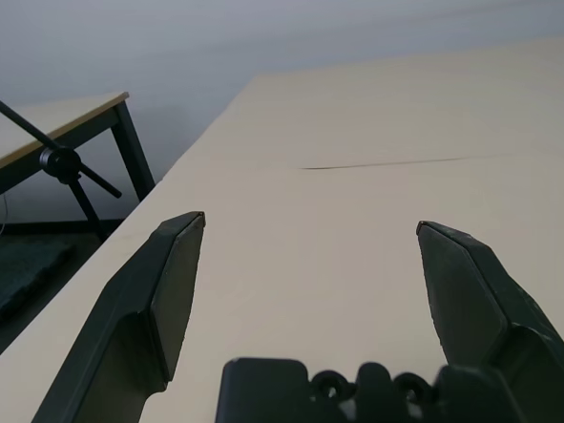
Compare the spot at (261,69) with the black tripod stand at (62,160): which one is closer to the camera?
black tripod stand at (62,160)
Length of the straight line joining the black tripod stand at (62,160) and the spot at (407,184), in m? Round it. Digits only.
0.58
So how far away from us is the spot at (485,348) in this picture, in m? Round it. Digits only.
0.08
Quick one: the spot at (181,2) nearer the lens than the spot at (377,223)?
nope
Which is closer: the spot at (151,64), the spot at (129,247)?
spot at (129,247)
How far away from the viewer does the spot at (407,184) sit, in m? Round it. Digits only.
0.37
